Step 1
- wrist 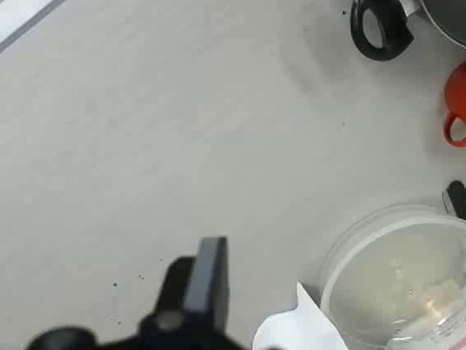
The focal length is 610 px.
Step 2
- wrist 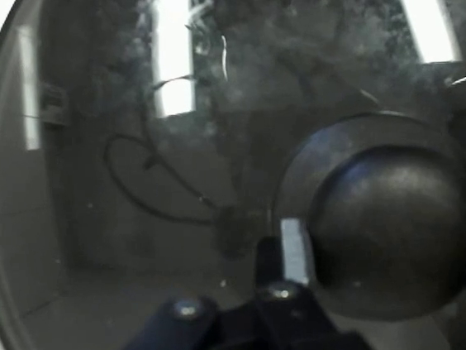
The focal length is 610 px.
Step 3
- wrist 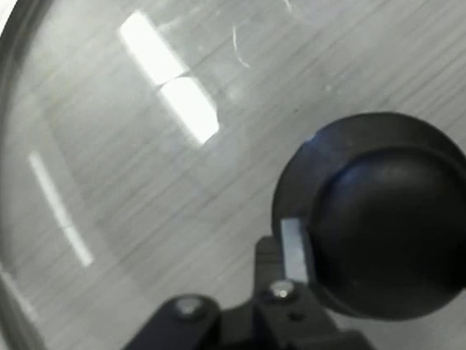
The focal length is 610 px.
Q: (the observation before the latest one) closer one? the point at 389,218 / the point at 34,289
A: The point at 389,218 is closer to the camera.
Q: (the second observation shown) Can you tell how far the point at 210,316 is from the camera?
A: That's 0.116 m.
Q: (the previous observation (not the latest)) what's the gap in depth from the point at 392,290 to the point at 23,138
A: By about 0.043 m.
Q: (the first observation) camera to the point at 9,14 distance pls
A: 0.677 m, roughly.
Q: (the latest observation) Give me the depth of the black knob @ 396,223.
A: Looks like 0.160 m.
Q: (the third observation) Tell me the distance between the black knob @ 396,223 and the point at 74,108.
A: That's roughly 0.116 m.
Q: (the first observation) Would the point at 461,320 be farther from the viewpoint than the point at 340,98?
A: yes
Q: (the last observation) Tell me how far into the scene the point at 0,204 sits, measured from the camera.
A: I'd say 0.216 m.
